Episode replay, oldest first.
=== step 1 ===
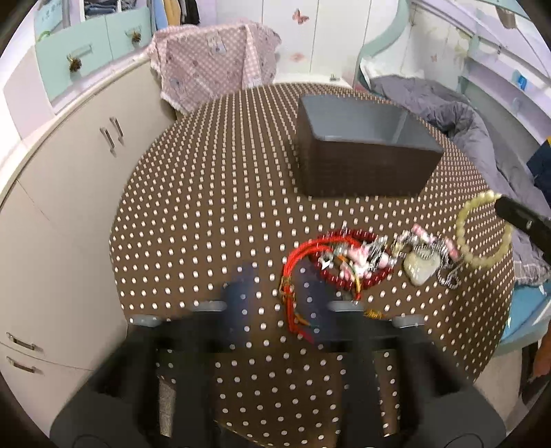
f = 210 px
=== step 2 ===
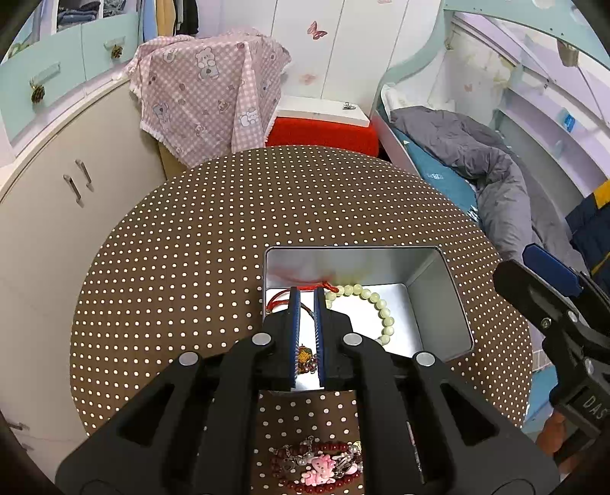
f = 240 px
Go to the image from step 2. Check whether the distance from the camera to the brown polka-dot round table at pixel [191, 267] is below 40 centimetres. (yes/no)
Yes.
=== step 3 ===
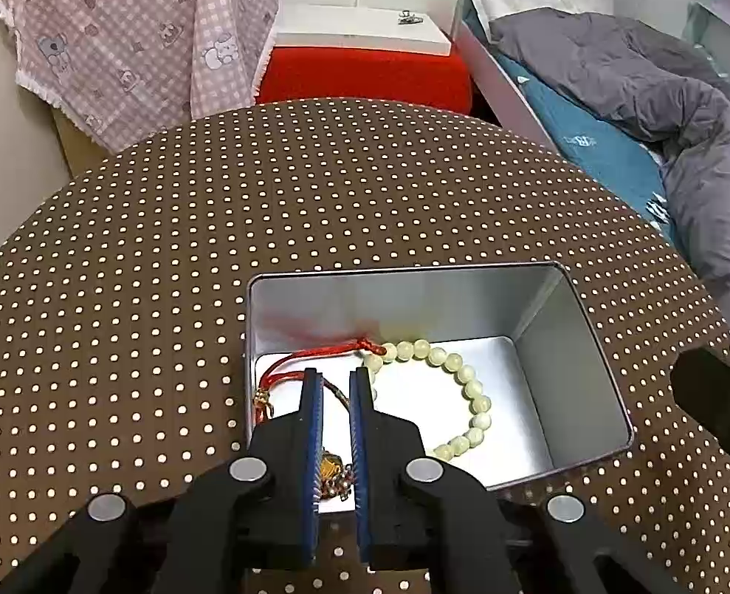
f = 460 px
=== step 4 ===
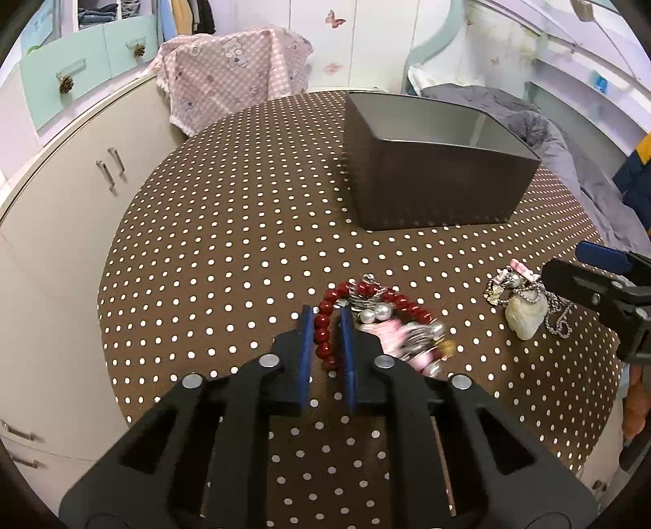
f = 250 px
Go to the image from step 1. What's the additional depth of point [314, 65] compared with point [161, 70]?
The distance from the camera to point [314, 65] minus the distance to point [161, 70] comes out to 64.3 centimetres.
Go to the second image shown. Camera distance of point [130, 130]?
The depth of point [130, 130] is 63.6 centimetres.
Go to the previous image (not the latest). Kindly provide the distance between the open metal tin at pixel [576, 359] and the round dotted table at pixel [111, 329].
The distance separating the open metal tin at pixel [576, 359] and the round dotted table at pixel [111, 329] is roughly 23.2 centimetres.
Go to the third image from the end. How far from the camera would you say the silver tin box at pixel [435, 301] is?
The camera is separated from the silver tin box at pixel [435, 301] by 17.2 centimetres.
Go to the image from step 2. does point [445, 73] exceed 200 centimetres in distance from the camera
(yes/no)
No.
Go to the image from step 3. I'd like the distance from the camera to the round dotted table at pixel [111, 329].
The camera sees the round dotted table at pixel [111, 329] at a depth of 21.8 centimetres.
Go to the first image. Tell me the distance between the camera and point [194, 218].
The z-distance from the camera to point [194, 218] is 18.2 centimetres.
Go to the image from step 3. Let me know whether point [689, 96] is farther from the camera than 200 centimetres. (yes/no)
No.
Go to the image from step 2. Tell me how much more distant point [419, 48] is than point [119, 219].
The front-to-back separation from point [119, 219] back to point [419, 48] is 39.2 centimetres.
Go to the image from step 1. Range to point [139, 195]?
The z-distance from the camera to point [139, 195] is 19.8 centimetres.
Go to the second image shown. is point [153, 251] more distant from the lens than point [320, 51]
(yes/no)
No.
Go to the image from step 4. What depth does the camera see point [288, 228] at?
The scene depth at point [288, 228] is 16.5 centimetres.
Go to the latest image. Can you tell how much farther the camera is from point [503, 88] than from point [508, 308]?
The offset in depth of point [503, 88] relative to point [508, 308] is 115.2 centimetres.
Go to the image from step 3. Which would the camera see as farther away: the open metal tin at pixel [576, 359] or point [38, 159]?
Looking at the open metal tin at pixel [576, 359] and point [38, 159], the one further back is point [38, 159].
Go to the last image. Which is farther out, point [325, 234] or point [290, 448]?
Between point [290, 448] and point [325, 234], the one that lies farther from the camera is point [325, 234].
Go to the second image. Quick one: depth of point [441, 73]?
The picture puts point [441, 73] at a depth of 117.4 centimetres.
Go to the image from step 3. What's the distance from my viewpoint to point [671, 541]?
In camera coordinates, point [671, 541] has a depth of 18.3 centimetres.
